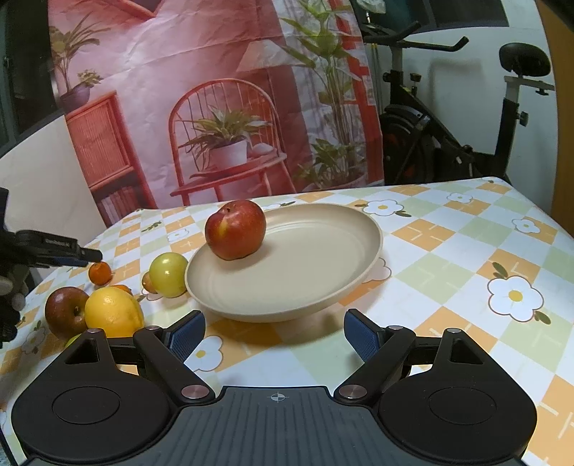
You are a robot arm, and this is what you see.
**Question:** Do you know how wide the red apple seen at (236, 228) is? A rough figure will do. Don't use digits.
**Answer:** Seven centimetres

**Question:** Which of the red apple seen at (236, 228) and the small orange seen at (100, 272) is the camera farther from?
**Answer:** The small orange

**Question:** Based on this photo, what's the distance between the beige plate seen at (318, 251) and the small orange seen at (100, 272)? A rough figure will do. Don't use digits.
**Answer:** Thirty centimetres

